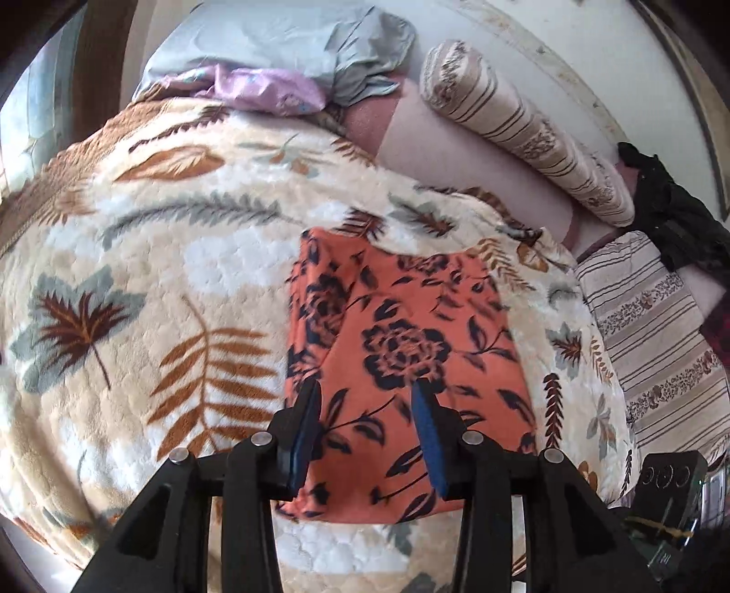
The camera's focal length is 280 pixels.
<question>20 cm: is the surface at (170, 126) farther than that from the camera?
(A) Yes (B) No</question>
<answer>A</answer>
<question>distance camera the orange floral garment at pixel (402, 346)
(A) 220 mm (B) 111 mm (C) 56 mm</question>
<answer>A</answer>
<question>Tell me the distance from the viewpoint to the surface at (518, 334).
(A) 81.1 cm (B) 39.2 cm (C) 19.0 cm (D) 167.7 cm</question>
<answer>B</answer>
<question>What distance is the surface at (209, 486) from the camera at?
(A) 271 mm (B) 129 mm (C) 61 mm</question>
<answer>C</answer>
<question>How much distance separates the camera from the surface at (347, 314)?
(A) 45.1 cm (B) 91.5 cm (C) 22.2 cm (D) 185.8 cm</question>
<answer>C</answer>
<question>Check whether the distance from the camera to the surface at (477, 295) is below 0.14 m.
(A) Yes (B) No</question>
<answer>B</answer>
